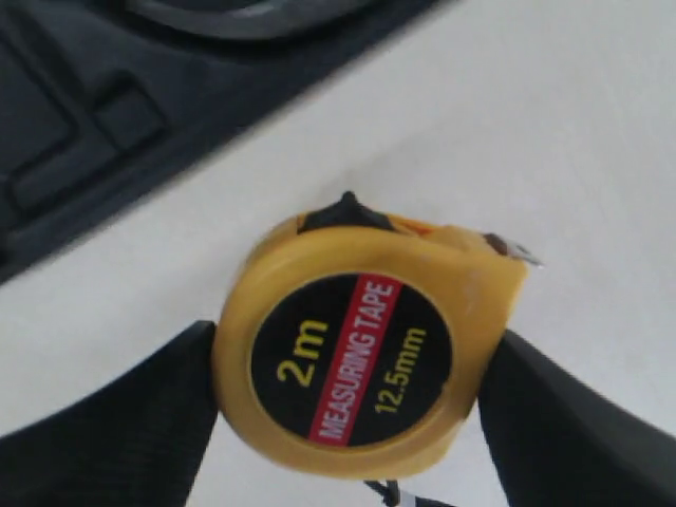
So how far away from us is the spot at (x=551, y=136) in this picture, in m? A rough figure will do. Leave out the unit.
0.21
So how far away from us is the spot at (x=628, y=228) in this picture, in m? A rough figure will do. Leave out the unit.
0.23
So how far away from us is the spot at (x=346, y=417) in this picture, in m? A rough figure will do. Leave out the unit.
0.11
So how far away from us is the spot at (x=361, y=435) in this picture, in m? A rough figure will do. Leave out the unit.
0.11
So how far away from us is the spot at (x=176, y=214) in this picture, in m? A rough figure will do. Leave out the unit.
0.18
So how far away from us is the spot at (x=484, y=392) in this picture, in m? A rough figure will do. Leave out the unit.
0.11
